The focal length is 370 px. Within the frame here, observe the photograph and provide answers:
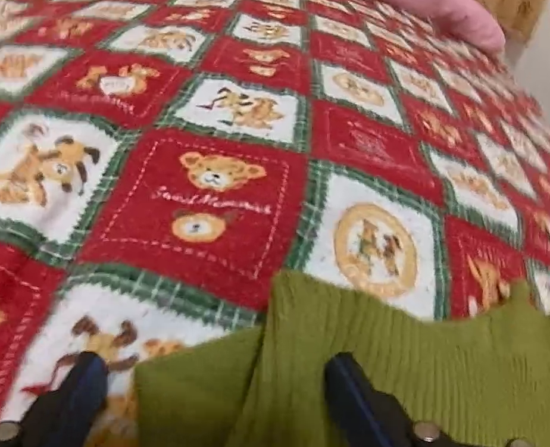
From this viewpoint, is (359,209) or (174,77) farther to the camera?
(174,77)

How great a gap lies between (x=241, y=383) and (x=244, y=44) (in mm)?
312

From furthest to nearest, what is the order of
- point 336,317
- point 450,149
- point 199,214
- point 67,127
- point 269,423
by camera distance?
point 450,149
point 67,127
point 199,214
point 336,317
point 269,423

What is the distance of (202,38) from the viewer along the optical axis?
1.029ft

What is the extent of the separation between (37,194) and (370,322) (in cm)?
15.6

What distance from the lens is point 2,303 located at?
11.1 centimetres

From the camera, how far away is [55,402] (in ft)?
0.229

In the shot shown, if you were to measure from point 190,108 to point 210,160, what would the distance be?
5.8cm

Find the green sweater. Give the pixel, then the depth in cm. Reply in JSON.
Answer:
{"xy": [433, 394], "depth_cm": 12.1}

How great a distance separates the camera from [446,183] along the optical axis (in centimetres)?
23.6

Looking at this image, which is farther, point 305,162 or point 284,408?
point 305,162

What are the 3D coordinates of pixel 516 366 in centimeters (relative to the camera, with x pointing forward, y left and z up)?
(15.1, -13.2, -6.9)

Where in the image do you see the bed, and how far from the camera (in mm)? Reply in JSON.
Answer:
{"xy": [212, 191], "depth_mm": 169}

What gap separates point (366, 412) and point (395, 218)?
133 millimetres

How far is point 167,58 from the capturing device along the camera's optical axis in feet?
0.870

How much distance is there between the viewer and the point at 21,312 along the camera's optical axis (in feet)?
0.372

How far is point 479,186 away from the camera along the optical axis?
0.262 m

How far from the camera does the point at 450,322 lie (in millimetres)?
156

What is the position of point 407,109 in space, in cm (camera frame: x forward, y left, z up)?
(32.2, -12.9, 11.0)
